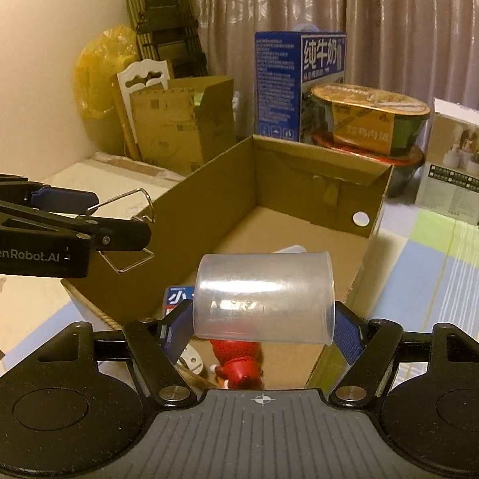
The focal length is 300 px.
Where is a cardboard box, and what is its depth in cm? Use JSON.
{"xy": [467, 142], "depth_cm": 37.9}
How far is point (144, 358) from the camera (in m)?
0.071
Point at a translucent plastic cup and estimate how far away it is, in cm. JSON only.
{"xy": [246, 296], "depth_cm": 12.9}
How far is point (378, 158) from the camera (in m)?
0.456
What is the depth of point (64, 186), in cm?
120.7
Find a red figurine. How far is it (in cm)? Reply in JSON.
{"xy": [239, 369], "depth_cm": 25.9}
